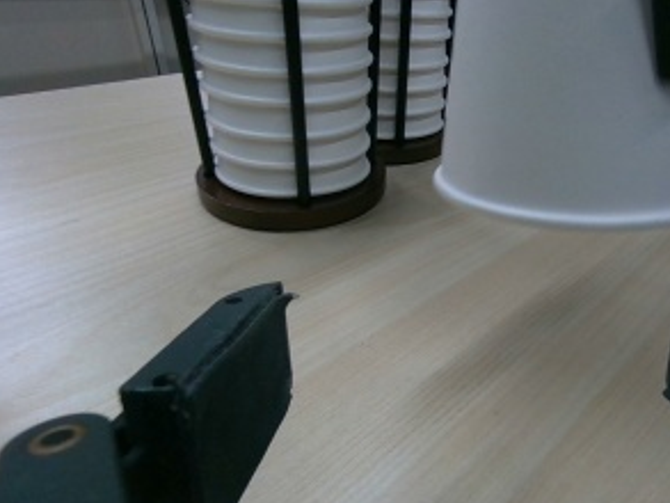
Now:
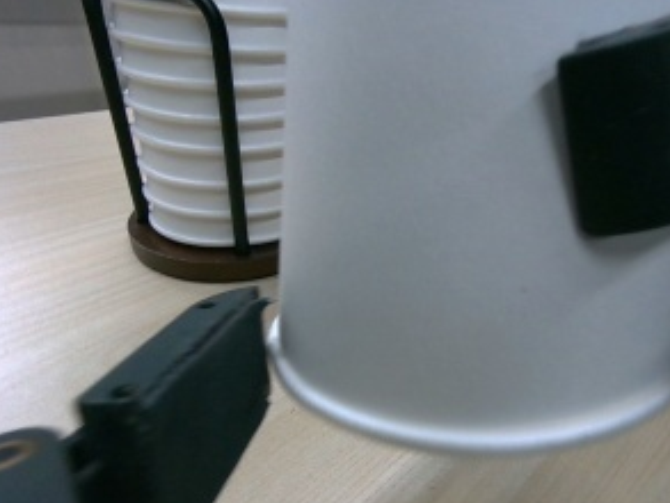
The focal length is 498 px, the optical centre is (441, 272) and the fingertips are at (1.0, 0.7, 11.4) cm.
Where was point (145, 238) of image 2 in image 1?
[213, 190]
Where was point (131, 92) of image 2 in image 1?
[200, 48]
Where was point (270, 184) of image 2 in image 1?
[332, 137]
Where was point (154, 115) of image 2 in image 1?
[222, 70]
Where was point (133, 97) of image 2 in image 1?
[202, 53]
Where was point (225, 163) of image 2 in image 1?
[291, 116]
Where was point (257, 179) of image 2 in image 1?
[322, 131]
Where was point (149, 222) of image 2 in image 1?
[216, 176]
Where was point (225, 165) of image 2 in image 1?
[291, 119]
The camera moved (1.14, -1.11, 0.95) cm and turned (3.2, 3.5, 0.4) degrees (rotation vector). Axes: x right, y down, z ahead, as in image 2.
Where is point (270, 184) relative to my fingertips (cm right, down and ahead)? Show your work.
In image 1: (332, 137)
Lens distortion: small
With the camera's turn undone = (332, 137) rotated by (-3.2, -3.5, -0.4) degrees = (300, 165)
Shift in x = 300 - 270 = 30 px
Pixels from centre = 300 - 441 = -141 px
Depth = (focal length * move right - pixels from centre * move ahead) / shift = (498 * 1.14 - (-141) * 0.95) / 30 = (567.72 - (-133.95)) / 30 = 701.67 / 30 = 23.4 cm
Right of the camera = (x - centre x) * depth / focal length = (270 - 441) * 23.4 / 498 = -8.0 cm
Down from the camera = (y - centre y) * depth / focal length = (184 - 272) * 23.4 / 498 = -4.1 cm
Offset = (right, down, depth) - fingertips = (-8.0, -4.1, 23.4) - (1.0, 0.7, 11.4) = (-9.0, -4.8, 12.0) cm
Is that point where the fingertips would close? no
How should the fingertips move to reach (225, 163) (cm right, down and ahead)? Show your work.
In image 1: (291, 116)
Lens distortion: small
With the camera's turn undone = (291, 116) rotated by (-3.2, -3.5, -0.4) degrees = (259, 144)
Shift in x = 259 - 225 = 34 px
Pixels from centre = 259 - 441 = -182 px
Depth = (focal length * move right - pixels from centre * move ahead) / shift = (498 * 1.14 - (-182) * 0.95) / 34 = (567.72 - (-172.9)) / 34 = 740.62 / 34 = 21.8 cm
Right of the camera = (x - centre x) * depth / focal length = (225 - 441) * 21.8 / 498 = -9.5 cm
Down from the camera = (y - centre y) * depth / focal length = (163 - 272) * 21.8 / 498 = -4.8 cm
Offset = (right, down, depth) - fingertips = (-9.5, -4.8, 21.8) - (1.0, 0.7, 11.4) = (-10.5, -5.5, 10.4) cm
Is that point where the fingertips would close? no
